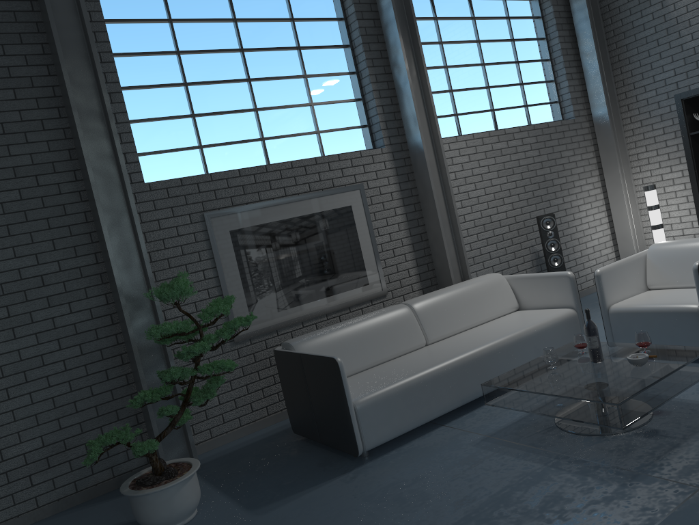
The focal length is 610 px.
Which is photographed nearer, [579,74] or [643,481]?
[643,481]

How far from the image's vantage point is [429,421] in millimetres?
3860

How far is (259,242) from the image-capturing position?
4.78 meters

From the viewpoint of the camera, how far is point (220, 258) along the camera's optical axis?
4.60 m

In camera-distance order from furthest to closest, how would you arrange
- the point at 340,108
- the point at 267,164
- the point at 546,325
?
1. the point at 340,108
2. the point at 267,164
3. the point at 546,325

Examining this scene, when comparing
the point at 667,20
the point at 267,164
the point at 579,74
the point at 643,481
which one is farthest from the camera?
the point at 579,74

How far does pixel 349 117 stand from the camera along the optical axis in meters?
5.58

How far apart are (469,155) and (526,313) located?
1906 millimetres

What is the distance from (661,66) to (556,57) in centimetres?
111

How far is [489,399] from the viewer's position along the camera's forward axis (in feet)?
11.9

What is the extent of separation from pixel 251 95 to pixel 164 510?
3282 millimetres

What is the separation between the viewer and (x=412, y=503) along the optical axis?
296 centimetres

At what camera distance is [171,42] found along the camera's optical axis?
15.5 feet

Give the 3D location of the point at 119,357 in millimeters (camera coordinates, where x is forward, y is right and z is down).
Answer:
(4179, -1591, 657)

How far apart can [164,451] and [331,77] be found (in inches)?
136

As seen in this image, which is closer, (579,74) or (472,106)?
(472,106)

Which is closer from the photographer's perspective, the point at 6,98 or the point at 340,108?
the point at 6,98

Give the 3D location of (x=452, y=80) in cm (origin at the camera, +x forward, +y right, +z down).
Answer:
(629, 107, -189)

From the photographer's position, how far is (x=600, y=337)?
5.10m

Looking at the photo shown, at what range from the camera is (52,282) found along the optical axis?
399 centimetres

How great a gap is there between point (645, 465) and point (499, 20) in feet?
17.5

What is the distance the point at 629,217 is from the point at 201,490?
18.3 feet

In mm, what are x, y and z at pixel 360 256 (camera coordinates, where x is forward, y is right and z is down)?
(5284, 98, -57)
